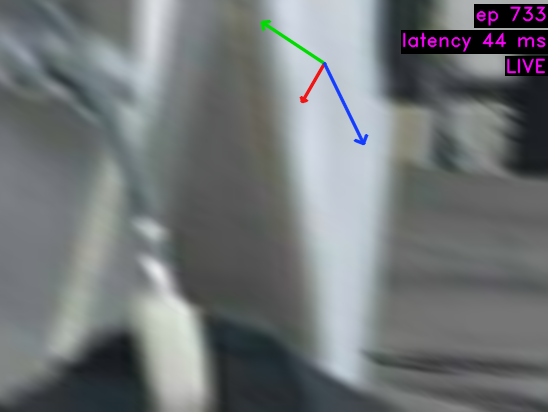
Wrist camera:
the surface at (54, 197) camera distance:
0.39 m
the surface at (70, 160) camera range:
0.39 m
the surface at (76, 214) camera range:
0.38 m
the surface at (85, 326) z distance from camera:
0.36 m
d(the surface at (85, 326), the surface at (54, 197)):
0.05 m
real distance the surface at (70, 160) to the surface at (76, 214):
0.02 m
